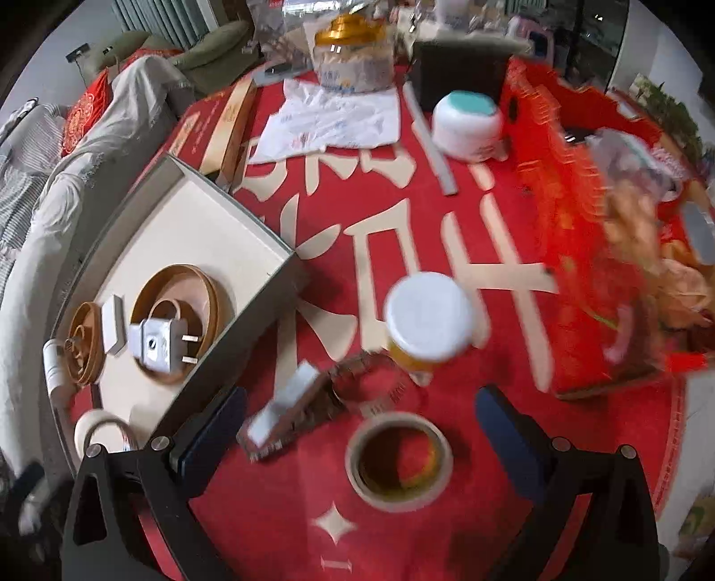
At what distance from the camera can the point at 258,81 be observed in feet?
1.127

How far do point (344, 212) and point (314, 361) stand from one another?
11.2 cm

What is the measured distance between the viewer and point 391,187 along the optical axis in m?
0.206

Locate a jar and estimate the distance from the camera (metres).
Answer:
(429,324), 0.100 metres

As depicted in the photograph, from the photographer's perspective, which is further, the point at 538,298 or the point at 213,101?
the point at 213,101

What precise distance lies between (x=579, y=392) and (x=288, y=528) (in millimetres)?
187

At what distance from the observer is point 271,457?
142 millimetres

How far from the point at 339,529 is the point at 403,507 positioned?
0.055 metres

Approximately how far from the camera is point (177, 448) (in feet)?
0.195

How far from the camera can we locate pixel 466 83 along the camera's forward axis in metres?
0.196

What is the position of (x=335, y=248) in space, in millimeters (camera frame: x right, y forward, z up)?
(-18, 189, 40)

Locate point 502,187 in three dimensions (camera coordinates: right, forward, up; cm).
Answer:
(12.2, 19.8, 10.2)

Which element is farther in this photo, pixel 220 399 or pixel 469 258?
pixel 469 258

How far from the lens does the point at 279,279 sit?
5.32 inches

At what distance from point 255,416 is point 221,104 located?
1.336ft

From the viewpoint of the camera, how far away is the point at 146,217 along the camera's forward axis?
20.9 cm

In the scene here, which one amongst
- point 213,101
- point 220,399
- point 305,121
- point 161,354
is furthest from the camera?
point 213,101

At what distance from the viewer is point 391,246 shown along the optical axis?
185 millimetres
